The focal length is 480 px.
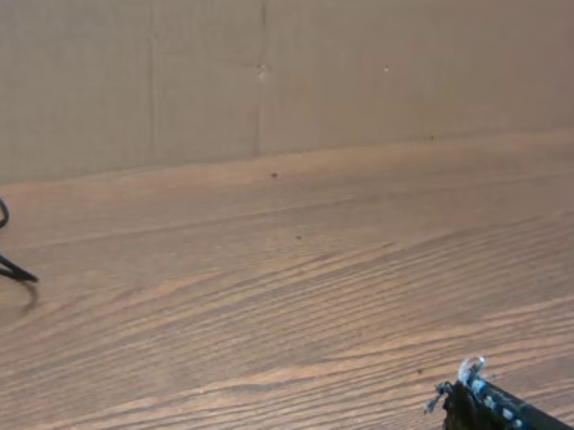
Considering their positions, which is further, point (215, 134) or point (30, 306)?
point (215, 134)

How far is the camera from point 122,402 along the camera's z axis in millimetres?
292

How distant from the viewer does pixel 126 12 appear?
533mm

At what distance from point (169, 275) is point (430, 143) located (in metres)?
0.519

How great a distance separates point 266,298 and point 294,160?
0.314 m

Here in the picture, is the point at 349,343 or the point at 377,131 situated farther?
the point at 377,131

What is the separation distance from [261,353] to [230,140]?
0.377 meters

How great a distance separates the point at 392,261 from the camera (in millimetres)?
473

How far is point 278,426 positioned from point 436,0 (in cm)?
63.3

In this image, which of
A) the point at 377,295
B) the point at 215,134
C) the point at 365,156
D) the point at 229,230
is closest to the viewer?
the point at 377,295

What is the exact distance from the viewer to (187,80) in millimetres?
598

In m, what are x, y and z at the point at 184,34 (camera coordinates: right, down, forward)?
(-0.124, -0.217, 0.573)

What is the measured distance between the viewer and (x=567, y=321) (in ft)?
1.380

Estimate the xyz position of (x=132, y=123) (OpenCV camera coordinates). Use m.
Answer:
(-0.195, -0.115, 0.589)

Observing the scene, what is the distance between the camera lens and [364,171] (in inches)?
26.29

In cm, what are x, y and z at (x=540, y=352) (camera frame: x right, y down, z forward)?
(18.6, 10.2, 38.3)

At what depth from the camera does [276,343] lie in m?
0.357

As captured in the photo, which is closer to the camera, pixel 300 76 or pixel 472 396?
pixel 472 396

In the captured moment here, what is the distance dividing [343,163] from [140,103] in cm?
28.5

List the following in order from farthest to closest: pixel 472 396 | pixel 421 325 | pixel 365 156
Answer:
pixel 365 156
pixel 421 325
pixel 472 396

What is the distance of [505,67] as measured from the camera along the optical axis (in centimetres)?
81.9

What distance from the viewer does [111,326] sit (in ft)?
1.147

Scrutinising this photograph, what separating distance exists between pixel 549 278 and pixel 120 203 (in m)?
0.434
